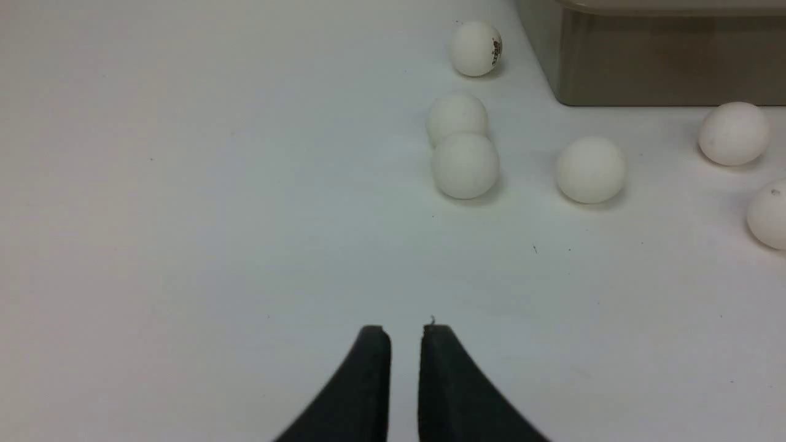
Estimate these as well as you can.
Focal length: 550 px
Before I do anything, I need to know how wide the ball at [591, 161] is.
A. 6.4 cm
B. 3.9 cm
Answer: B
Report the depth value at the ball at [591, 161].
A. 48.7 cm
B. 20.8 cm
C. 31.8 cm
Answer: C
